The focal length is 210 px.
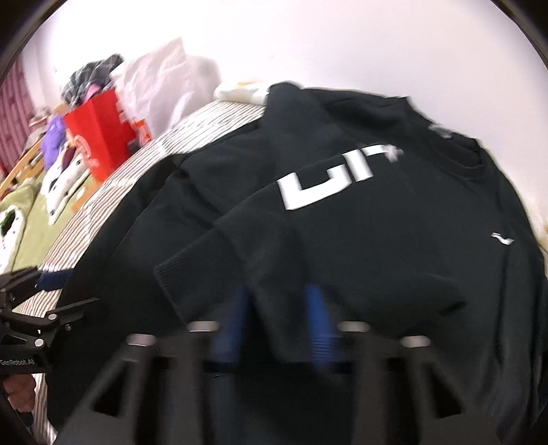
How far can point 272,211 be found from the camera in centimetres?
15.6

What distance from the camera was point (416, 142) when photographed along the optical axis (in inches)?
9.91

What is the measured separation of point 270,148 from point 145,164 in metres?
0.186

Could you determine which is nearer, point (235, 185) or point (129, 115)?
point (235, 185)

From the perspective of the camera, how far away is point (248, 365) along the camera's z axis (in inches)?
4.01

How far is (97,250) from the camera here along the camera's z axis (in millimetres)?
140

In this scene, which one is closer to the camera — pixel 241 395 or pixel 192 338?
pixel 192 338

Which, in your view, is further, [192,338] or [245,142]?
[245,142]

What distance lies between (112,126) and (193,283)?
0.538 meters

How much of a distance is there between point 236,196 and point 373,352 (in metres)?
0.149

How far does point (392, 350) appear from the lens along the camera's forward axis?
0.060 metres

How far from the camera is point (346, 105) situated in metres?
0.264

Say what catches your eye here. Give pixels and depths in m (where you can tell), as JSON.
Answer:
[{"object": "ribbed cuff", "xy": [192, 259], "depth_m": 0.133}, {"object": "white lettering", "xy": [321, 194]}]

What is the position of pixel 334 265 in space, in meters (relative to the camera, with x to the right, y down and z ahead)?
(0.037, 0.021, 0.135)

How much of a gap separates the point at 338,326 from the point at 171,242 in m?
0.137

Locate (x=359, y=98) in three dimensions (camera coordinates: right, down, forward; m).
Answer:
(0.128, -0.210, 0.265)

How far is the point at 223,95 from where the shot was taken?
35.8cm

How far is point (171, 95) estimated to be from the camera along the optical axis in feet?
1.132
